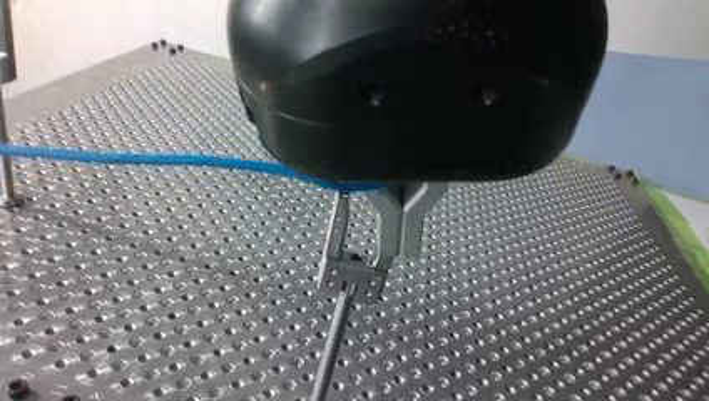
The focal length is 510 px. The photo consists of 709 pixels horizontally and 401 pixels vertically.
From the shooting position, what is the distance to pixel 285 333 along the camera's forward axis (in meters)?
0.361

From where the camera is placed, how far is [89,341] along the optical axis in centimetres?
31.8

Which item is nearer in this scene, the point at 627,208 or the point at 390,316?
the point at 390,316

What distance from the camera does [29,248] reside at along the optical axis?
1.228 feet

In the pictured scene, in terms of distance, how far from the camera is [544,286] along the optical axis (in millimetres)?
491

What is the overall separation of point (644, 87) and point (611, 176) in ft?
1.071

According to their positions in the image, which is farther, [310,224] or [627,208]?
[627,208]

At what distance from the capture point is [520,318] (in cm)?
43.9

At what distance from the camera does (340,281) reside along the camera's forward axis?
241 mm

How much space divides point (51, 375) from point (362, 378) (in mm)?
187

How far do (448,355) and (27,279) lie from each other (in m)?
0.302

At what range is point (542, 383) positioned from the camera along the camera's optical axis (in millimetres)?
379

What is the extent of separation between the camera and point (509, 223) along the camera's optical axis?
58.7cm

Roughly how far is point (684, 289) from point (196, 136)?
0.569m

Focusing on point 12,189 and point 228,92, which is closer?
point 12,189

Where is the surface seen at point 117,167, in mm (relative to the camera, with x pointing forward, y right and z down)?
(494, -235, -47)

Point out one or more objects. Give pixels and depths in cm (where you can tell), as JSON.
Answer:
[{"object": "blue cable", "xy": [169, 159]}, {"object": "clip", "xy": [351, 276], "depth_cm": 23.8}]

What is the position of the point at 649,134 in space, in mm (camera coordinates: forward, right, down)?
(946, 536, -152)
